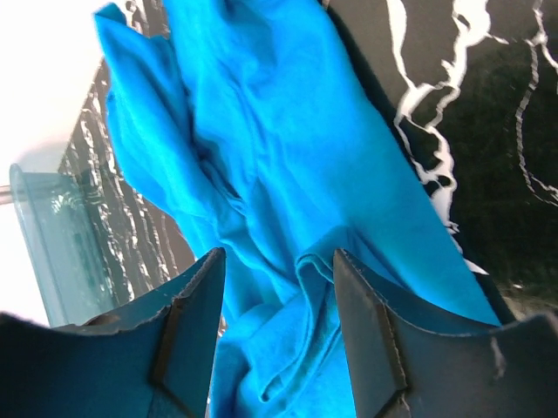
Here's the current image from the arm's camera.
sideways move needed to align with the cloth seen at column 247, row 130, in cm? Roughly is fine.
Something like 2 centimeters to the left.

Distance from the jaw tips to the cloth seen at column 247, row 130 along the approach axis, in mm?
That'd be 86 millimeters.

